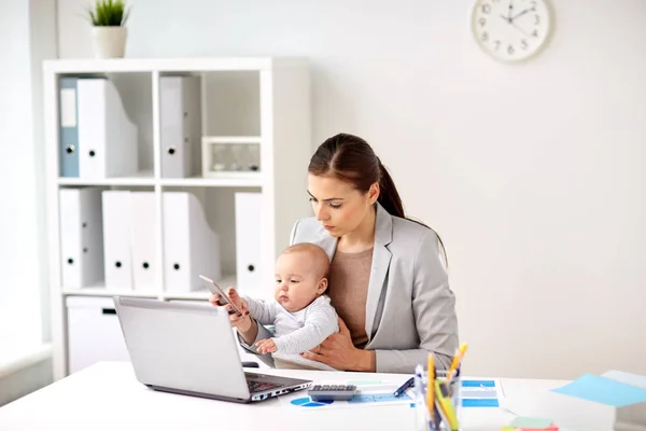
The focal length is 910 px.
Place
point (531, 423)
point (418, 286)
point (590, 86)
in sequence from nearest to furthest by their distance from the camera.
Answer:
point (531, 423) → point (418, 286) → point (590, 86)

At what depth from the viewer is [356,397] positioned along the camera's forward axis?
217 cm

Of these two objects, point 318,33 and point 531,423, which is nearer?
point 531,423

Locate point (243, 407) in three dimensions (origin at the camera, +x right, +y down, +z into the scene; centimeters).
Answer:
(-18, 44, 211)

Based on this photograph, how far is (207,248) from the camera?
12.4ft

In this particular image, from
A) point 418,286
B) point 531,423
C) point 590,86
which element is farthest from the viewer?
point 590,86

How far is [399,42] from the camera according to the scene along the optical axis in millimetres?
3770

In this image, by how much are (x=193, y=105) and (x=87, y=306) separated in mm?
941

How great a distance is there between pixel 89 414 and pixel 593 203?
7.64 ft

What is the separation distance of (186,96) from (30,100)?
31.5 inches

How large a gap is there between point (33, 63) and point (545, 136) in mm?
2202

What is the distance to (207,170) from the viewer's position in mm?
3658

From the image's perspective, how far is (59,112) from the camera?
374cm

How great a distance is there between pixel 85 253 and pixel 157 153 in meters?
0.54

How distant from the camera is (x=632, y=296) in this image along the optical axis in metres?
3.68

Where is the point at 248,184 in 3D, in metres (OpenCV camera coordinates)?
(-0.29, -0.12, 3.56)

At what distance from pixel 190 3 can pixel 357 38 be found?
759mm

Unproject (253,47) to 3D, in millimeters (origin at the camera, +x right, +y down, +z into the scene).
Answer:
(-297, -715, 3902)

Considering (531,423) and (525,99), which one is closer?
(531,423)

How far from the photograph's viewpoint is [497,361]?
3.83 m

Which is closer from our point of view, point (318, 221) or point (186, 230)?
point (318, 221)

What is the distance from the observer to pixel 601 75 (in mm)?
3621

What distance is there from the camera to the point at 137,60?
3621mm
